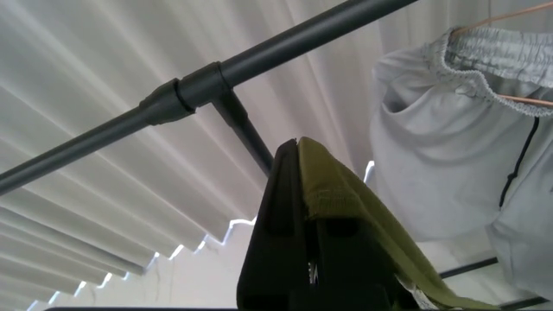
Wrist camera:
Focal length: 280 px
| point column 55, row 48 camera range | 743 mm |
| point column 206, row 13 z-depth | 751 mm |
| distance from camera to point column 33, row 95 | 817 mm |
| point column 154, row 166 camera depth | 1111 mm |
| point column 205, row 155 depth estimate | 1126 mm |
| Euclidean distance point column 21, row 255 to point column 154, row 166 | 874 mm |
